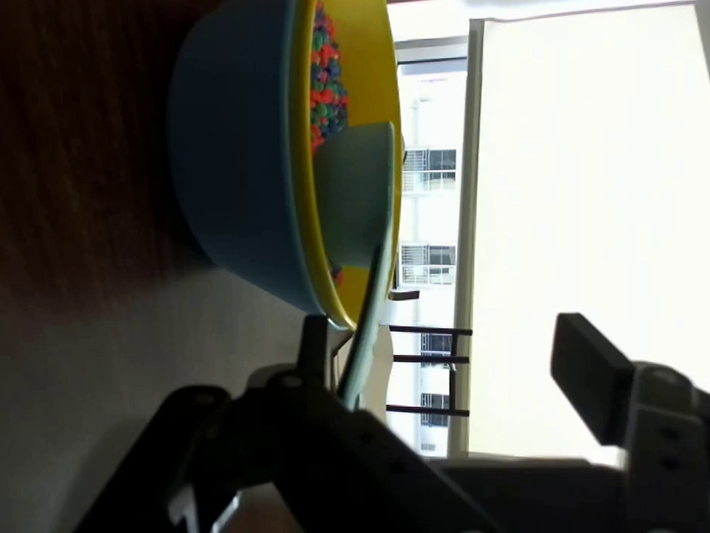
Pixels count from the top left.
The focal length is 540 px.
Quick check: how far is the yellow plate located at <368, 55> from the point at <4, 455>? No need to be exact. Say it as you would aloud. Answer: Twenty-nine centimetres.
Which of these two is further from the camera: the point at <4, 455>, the point at <128, 434>? Answer: The point at <128, 434>.
In this picture, how far from the camera is the yellow plate located at <368, 55>? No need to be exact. Say it as you would aloud. Answer: Thirty-four centimetres.
does the camera sit more than 360 centimetres from the point at <572, 144>
Return a boolean. Answer: False
